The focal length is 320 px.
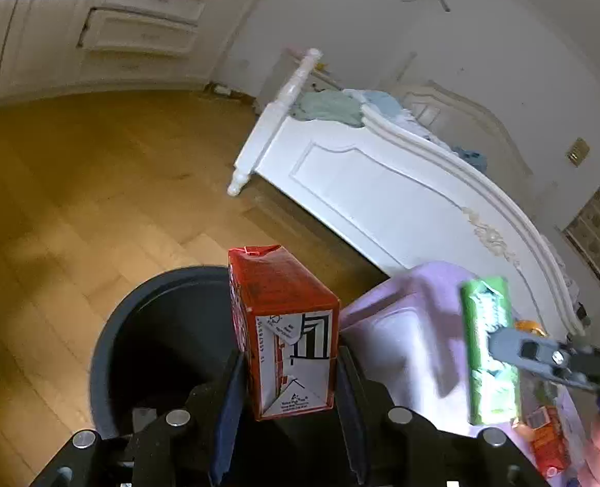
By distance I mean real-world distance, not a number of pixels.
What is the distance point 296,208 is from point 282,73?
5.303 ft

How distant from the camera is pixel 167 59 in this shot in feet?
5.215

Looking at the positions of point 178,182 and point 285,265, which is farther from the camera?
point 178,182

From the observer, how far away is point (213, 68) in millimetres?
1997

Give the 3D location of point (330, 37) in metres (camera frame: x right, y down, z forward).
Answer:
(0.261, -1.724, 2.238)

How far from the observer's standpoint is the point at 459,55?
2.092 metres

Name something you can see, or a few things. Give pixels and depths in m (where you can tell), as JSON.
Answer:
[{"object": "white bed", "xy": [379, 183], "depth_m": 1.022}, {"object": "dark round bin", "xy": [126, 343]}, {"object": "green packet", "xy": [489, 351]}, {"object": "lilac cloth", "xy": [404, 328], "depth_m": 0.236}, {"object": "wooden floor", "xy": [64, 183], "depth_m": 0.781}, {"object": "red drink carton", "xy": [282, 332], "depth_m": 0.100}]

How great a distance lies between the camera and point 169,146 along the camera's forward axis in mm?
1266

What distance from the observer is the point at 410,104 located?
2.418m

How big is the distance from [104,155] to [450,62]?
2.592m

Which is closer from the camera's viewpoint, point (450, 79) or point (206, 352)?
point (206, 352)

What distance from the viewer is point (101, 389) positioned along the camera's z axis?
160 mm

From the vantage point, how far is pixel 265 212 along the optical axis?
4.144ft

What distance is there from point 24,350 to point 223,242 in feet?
2.199

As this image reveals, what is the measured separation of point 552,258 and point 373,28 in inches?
89.08

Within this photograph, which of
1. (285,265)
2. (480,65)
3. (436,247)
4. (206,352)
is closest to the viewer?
(285,265)

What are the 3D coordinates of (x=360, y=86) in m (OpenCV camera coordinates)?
(0.515, -1.353, 2.449)

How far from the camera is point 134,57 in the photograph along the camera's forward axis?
4.451 ft
